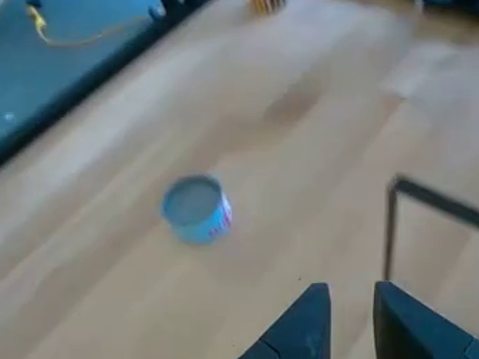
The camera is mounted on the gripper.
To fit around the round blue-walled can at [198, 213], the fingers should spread 6 cm.
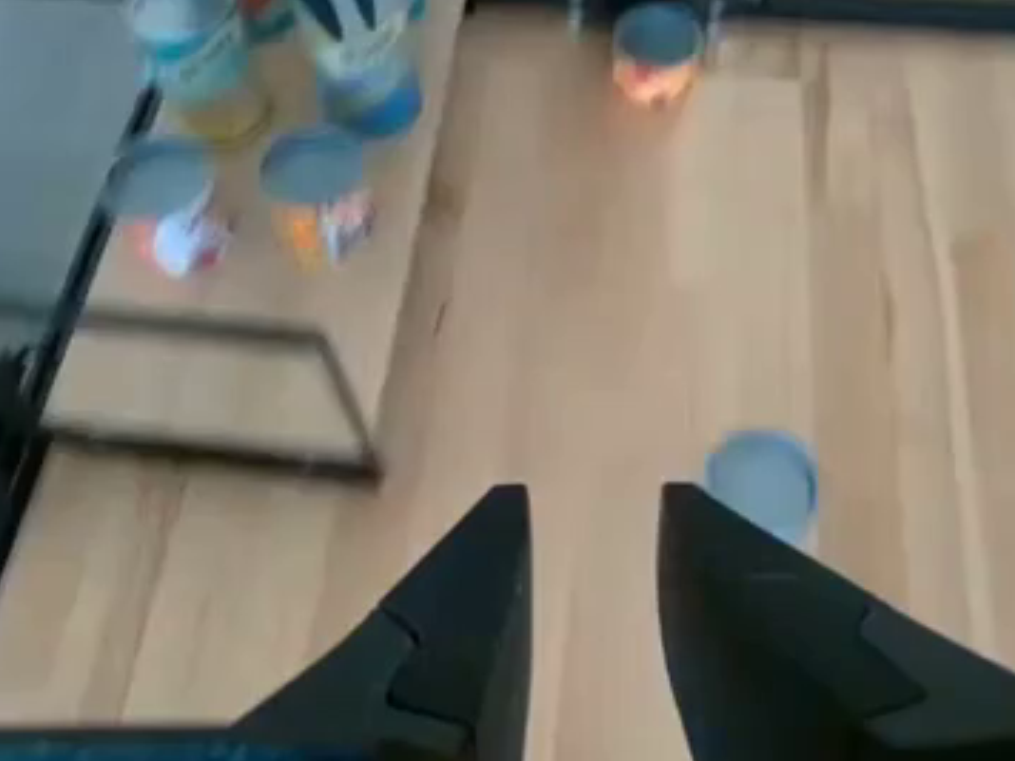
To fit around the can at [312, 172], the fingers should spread 5 cm.
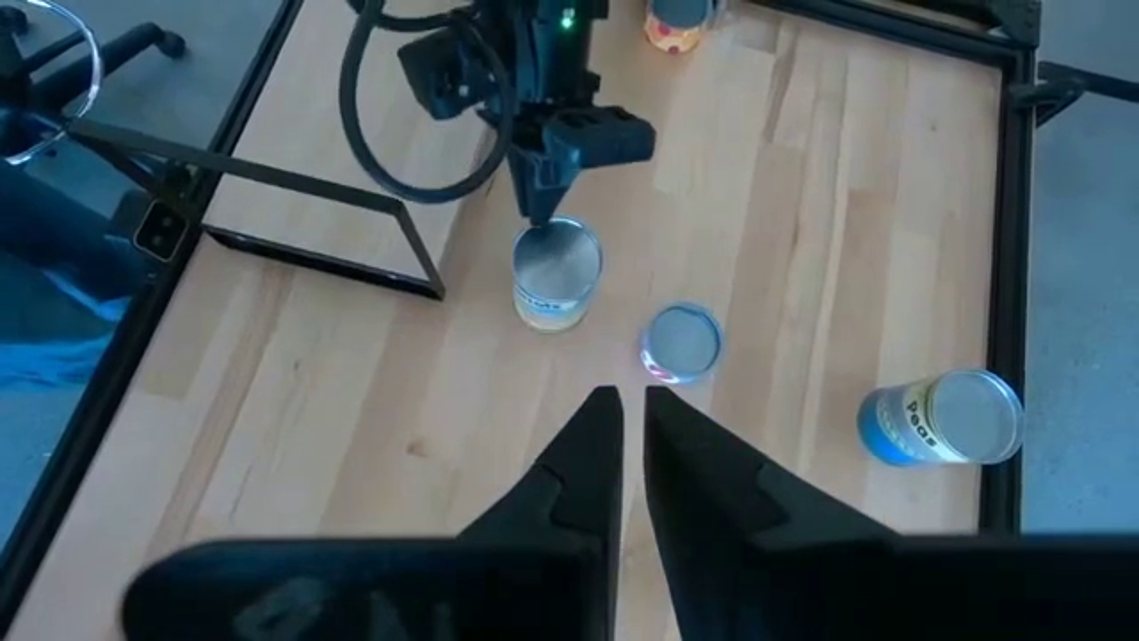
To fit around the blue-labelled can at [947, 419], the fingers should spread 7 cm.
